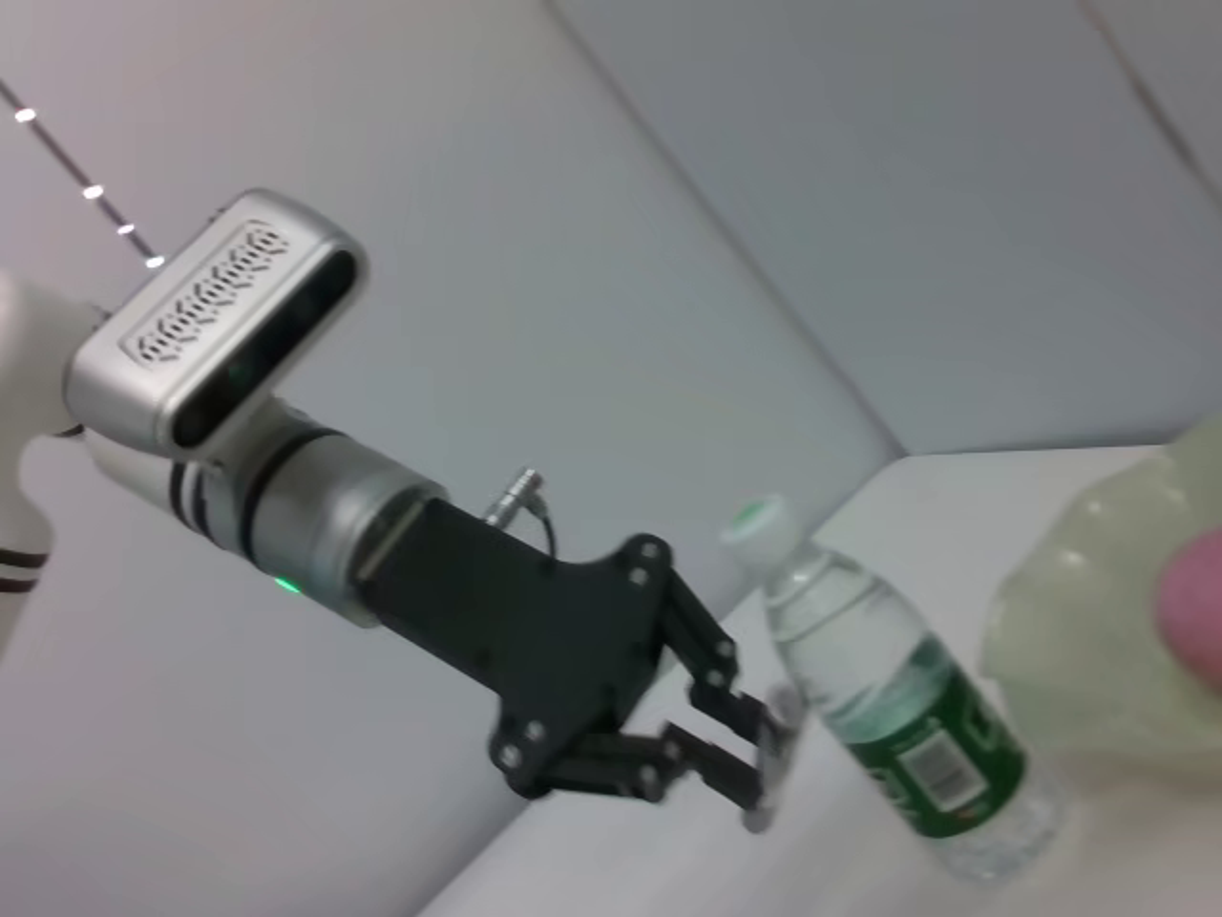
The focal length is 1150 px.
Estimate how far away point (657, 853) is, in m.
0.685
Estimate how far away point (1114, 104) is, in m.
0.559
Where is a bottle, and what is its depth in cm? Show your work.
Pixel: (863, 658)
Endpoints: (740, 512), (1030, 860)
Span in pixels = √((1030 - 740)² + (860 - 512)²) = 453 px
Physical span ≈ 18.1 cm
Depth = focal length · physical span / span in pixels = 1150 · 18.1 / 453 = 45.9 cm
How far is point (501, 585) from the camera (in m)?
0.402
